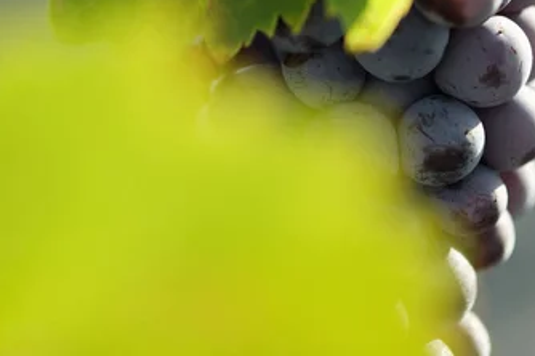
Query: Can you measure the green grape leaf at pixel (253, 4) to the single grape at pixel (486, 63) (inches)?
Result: It comes to 2.0 in.
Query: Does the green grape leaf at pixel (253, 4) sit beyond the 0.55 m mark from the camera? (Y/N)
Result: N.
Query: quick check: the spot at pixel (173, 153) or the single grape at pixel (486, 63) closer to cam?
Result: The spot at pixel (173, 153), by the look of it.
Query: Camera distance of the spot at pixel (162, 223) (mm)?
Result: 140 mm.
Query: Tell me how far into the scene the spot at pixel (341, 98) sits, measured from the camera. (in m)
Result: The camera is 0.288 m from the spot at pixel (341, 98).
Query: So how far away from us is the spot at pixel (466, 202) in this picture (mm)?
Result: Estimated at 297 mm.
